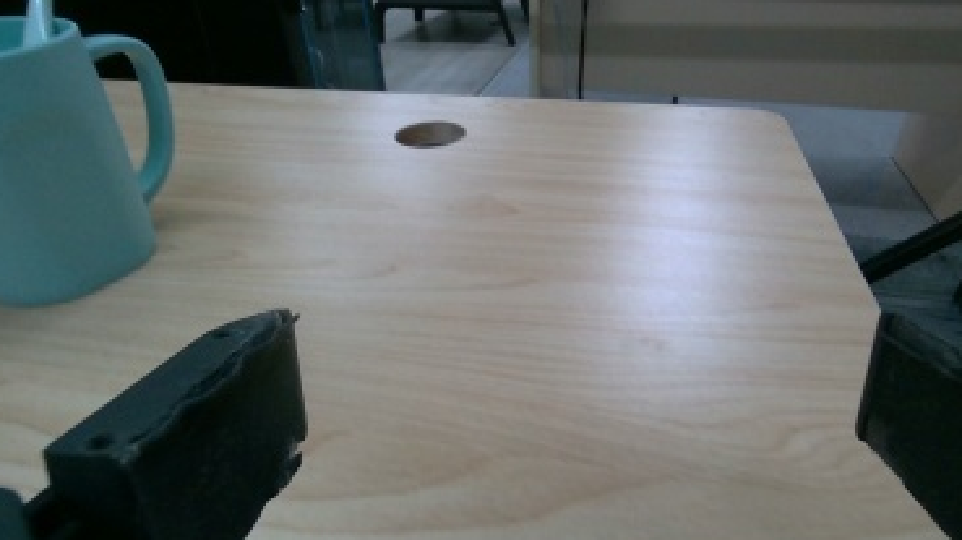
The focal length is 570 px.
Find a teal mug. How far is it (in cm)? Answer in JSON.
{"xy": [69, 228], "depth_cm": 23.5}
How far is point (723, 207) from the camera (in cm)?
31.0
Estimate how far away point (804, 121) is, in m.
2.103
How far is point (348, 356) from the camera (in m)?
0.218
